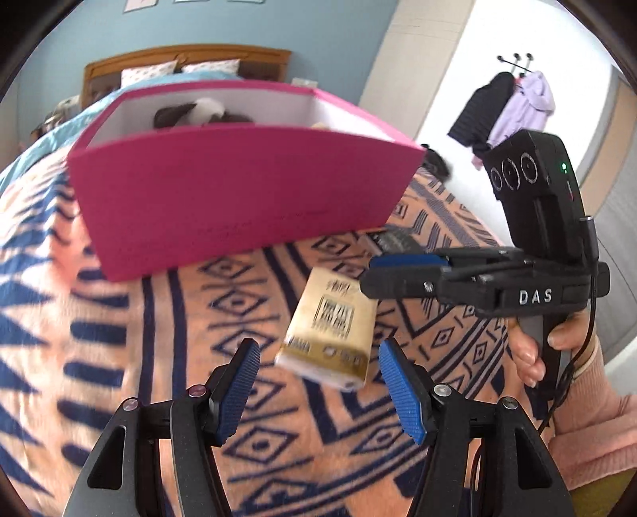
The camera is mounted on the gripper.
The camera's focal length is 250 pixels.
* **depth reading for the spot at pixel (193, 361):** 13cm
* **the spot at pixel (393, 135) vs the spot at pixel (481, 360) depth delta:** 4cm
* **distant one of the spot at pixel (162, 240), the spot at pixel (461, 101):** the spot at pixel (461, 101)
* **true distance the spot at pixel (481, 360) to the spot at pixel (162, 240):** 29cm
